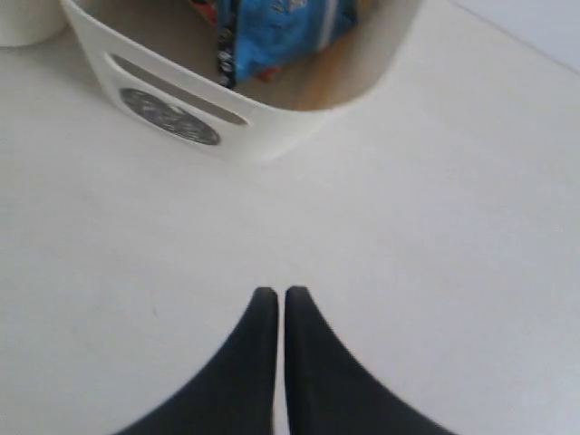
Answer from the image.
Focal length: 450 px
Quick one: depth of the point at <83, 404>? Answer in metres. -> 0.286 metres
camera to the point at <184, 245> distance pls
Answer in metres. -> 0.317 metres
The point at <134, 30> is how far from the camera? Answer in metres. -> 0.333 metres
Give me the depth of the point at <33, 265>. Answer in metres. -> 0.293 metres
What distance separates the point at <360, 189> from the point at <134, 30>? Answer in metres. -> 0.209 metres
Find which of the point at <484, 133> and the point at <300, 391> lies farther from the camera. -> the point at <484, 133>
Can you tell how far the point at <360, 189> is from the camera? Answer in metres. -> 0.356 metres
